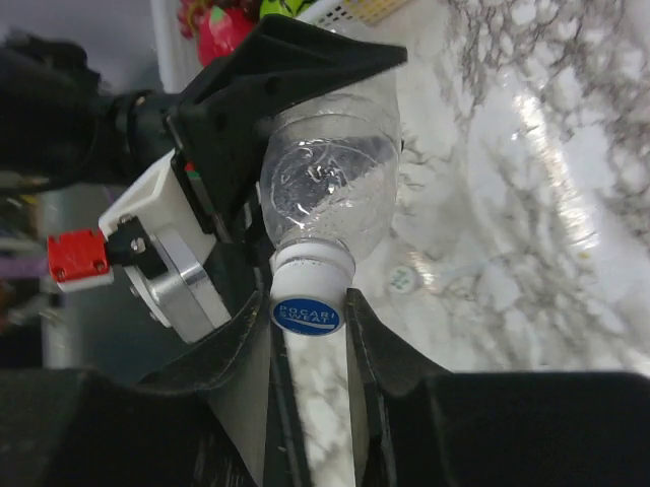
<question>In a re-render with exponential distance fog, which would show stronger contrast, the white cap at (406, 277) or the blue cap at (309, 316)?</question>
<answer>The blue cap.</answer>
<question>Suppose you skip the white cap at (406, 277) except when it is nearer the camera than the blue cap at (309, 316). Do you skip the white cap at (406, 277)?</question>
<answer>Yes.</answer>
